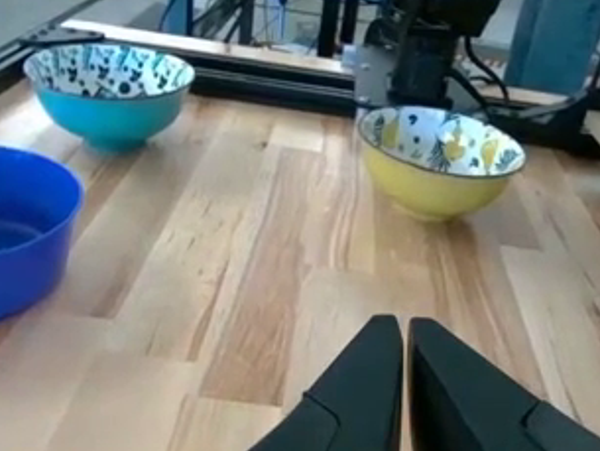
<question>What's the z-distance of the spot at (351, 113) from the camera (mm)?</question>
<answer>approx. 608 millimetres</answer>
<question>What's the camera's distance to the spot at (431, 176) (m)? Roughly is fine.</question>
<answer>approx. 0.41 metres</answer>
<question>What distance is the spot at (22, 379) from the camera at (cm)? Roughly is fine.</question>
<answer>approx. 29 centimetres</answer>
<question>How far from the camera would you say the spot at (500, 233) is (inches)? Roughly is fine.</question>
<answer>approx. 18 inches</answer>
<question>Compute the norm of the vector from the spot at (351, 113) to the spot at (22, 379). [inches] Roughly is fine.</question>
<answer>approx. 16 inches</answer>
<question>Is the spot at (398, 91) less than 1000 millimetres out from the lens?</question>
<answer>yes</answer>
